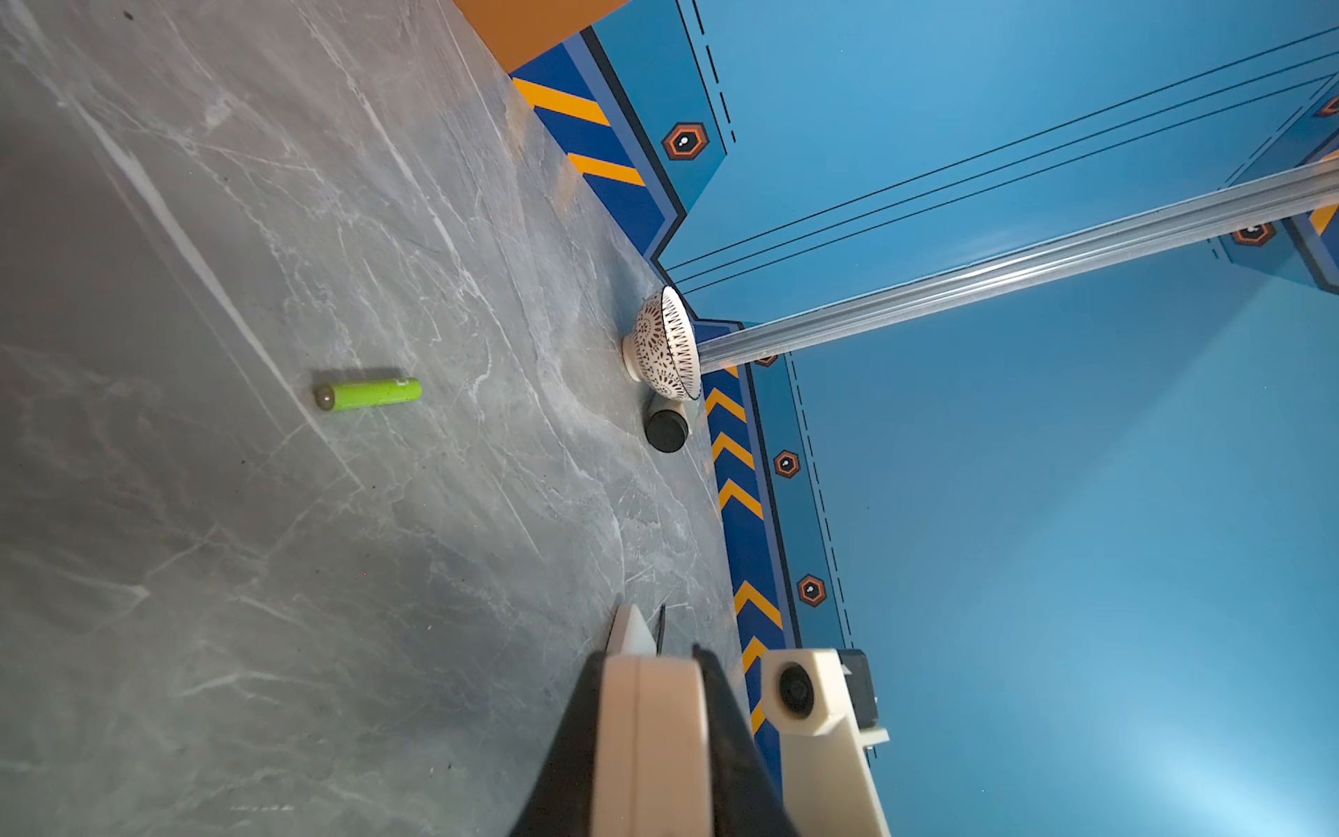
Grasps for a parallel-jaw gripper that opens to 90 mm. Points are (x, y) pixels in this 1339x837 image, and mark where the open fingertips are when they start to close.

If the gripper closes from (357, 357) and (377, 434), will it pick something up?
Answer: Yes

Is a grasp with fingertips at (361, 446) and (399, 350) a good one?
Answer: No

